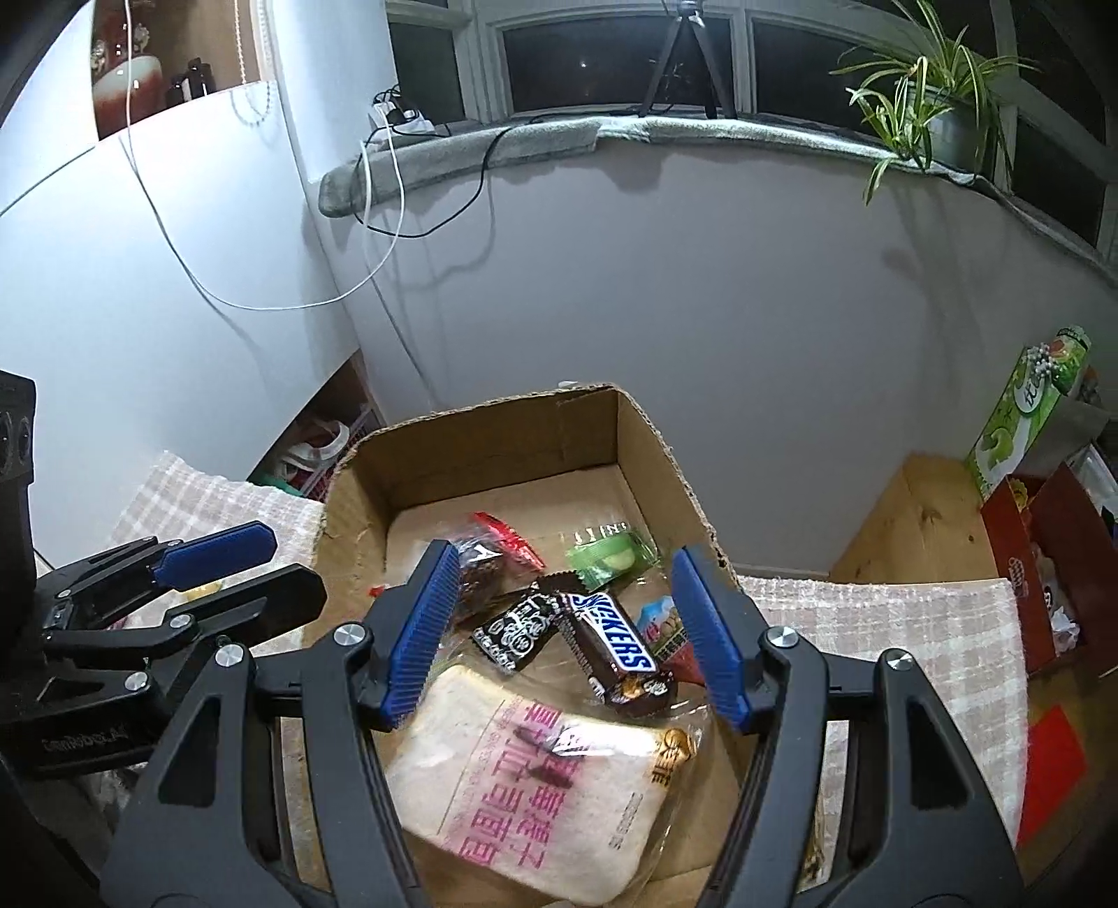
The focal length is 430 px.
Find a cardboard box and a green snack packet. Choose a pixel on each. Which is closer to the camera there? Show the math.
Cardboard box: at (560, 462), depth ≈ 26.5 cm
Green snack packet: at (599, 562), depth ≈ 20.5 cm
Comparison: 20.5 < 26.5
Answer: green snack packet
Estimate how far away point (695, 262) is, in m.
0.458
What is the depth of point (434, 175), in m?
0.451
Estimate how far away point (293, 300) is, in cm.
53.5
